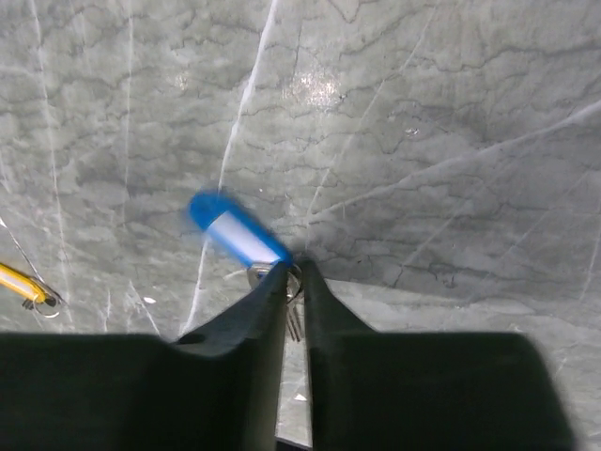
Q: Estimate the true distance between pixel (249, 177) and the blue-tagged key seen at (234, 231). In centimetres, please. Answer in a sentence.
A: My estimate is 2.7 cm.
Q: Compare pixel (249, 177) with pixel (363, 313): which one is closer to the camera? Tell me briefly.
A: Pixel (249, 177).
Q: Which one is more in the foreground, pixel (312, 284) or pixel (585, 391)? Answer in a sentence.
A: That would be pixel (312, 284).
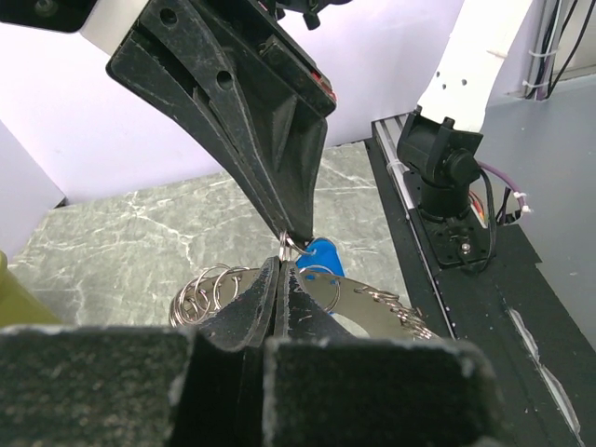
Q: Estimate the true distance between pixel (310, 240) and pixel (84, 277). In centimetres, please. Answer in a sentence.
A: My estimate is 57.9 cm.
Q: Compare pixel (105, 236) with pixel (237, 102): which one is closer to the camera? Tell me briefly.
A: Pixel (237, 102).
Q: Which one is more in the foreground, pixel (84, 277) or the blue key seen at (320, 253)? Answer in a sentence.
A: That would be the blue key seen at (320, 253).
